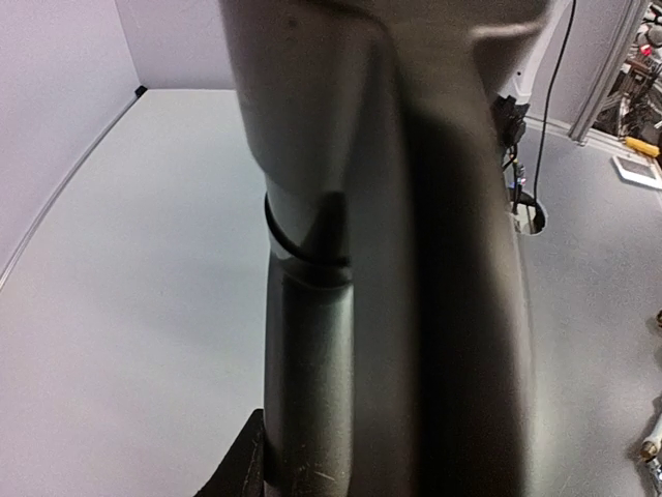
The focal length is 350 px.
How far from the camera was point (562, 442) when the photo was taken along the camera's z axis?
30.2 centimetres

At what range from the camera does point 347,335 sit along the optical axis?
0.080 m

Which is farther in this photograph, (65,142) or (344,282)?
(65,142)

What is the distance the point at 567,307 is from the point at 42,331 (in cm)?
75.1

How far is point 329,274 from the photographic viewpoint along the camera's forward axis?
0.077m

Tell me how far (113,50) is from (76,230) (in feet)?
1.501

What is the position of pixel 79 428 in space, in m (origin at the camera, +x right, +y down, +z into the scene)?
(-0.301, 0.230, 0.322)

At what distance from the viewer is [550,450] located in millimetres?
299

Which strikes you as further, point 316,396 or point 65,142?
point 65,142

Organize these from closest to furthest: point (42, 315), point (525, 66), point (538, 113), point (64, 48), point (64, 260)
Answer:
point (525, 66) < point (42, 315) < point (64, 260) < point (64, 48) < point (538, 113)

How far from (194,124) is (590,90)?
81.3 cm

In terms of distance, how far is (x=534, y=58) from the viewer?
0.368m

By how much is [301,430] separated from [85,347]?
17.85 inches

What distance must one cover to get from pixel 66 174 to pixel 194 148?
303mm

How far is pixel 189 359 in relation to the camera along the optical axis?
0.384 metres

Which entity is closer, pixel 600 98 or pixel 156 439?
pixel 156 439

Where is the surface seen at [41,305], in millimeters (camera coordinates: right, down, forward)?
(-430, 98, 416)

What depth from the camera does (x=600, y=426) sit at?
0.305m

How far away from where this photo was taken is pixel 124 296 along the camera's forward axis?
429mm

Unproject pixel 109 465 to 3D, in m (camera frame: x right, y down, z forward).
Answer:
(-0.248, 0.260, 0.301)

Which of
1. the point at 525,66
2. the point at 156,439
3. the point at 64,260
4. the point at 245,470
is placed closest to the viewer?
the point at 245,470

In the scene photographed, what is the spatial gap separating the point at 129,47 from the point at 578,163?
105.8 centimetres

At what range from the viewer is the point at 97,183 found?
560 millimetres
